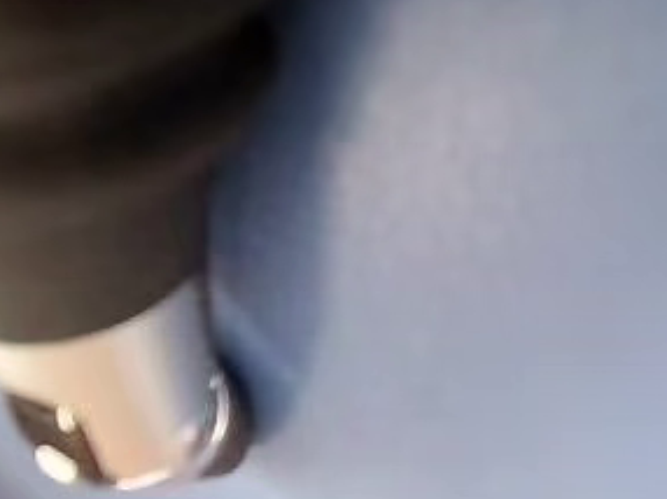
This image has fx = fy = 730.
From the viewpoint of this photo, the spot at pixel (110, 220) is seven centimetres away.
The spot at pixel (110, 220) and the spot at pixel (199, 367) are two centimetres apart.
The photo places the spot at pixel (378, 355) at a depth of eight centimetres.
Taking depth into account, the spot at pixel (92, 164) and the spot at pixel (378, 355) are three centimetres apart.
